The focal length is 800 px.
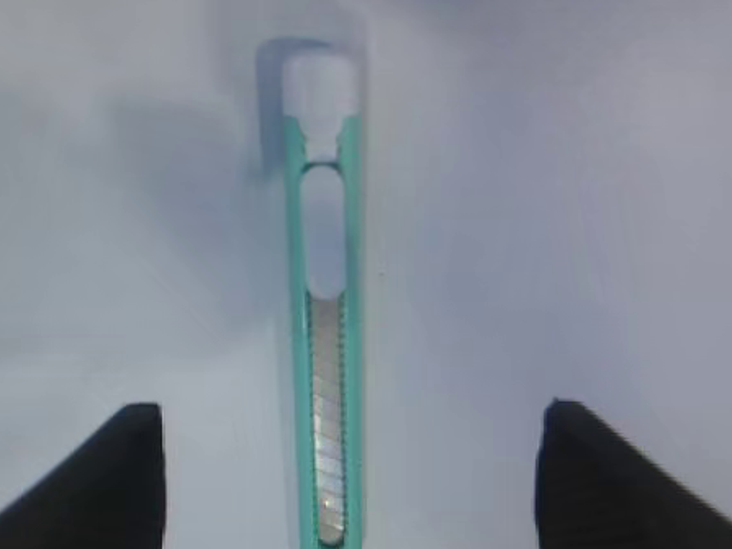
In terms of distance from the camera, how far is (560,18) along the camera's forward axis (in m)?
0.17

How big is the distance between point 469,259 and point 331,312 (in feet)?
0.11

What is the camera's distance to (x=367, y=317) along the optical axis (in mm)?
184

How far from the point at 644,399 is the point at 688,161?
2.28 inches

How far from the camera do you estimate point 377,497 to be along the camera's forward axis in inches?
7.91

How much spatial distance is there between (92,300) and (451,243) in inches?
3.16

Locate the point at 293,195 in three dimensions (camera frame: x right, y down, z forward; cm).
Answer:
(-1.5, -1.6, 16.7)

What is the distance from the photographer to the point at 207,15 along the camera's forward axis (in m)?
0.16

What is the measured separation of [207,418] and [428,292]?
6.0cm

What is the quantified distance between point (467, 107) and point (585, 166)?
29 millimetres

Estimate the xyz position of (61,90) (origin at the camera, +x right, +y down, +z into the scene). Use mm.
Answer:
(-62, -37, 160)

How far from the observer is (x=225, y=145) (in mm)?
167

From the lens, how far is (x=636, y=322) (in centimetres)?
19.1

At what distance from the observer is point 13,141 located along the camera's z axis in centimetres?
16.3

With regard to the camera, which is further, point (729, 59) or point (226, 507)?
point (226, 507)

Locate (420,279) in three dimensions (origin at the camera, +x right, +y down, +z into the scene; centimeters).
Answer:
(1.2, 0.1, 18.2)

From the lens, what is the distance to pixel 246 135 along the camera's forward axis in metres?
0.17

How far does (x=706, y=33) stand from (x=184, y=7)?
10.7cm

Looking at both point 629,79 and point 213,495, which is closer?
point 629,79

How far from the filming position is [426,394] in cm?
19.2
